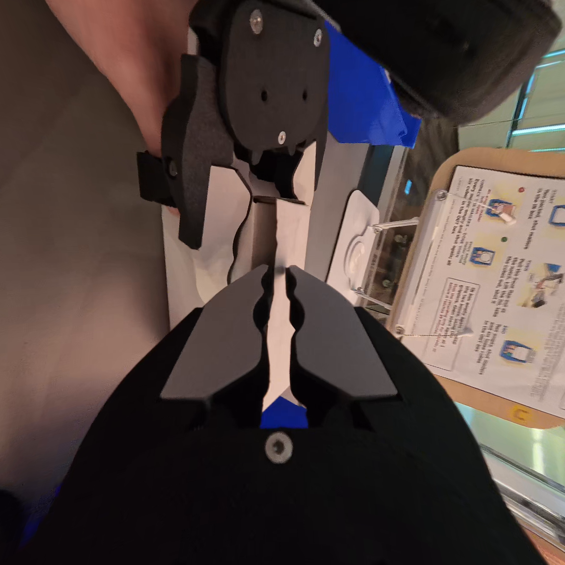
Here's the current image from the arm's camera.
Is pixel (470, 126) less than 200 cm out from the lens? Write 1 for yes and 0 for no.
0
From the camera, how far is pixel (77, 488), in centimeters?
4.8 cm
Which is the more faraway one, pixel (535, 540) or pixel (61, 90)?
Pixel (535, 540)
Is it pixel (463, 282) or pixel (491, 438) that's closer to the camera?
Pixel (463, 282)
